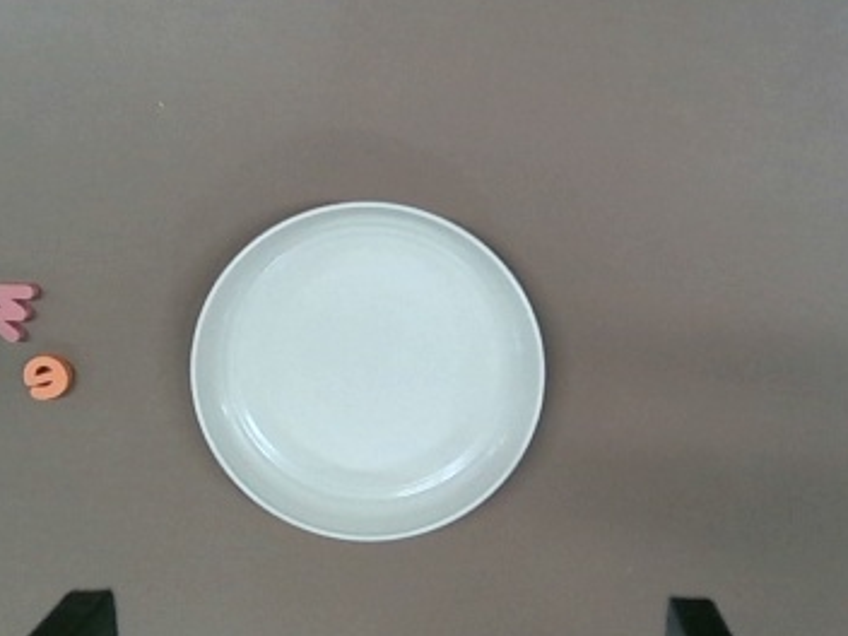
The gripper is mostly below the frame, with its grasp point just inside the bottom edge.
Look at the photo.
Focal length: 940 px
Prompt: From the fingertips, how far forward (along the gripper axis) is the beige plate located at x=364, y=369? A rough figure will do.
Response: 15 in

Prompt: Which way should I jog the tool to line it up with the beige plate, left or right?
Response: Left

